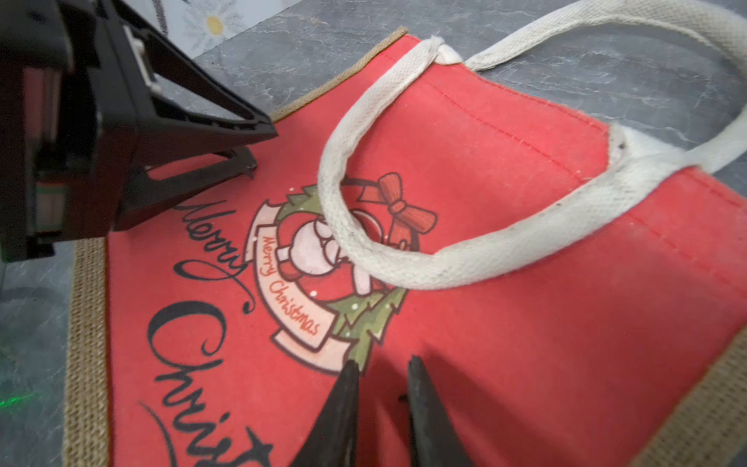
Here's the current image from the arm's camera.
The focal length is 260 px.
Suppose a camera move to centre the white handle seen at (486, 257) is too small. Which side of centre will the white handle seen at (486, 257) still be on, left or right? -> Right
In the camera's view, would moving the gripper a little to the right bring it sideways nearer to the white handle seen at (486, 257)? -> Yes
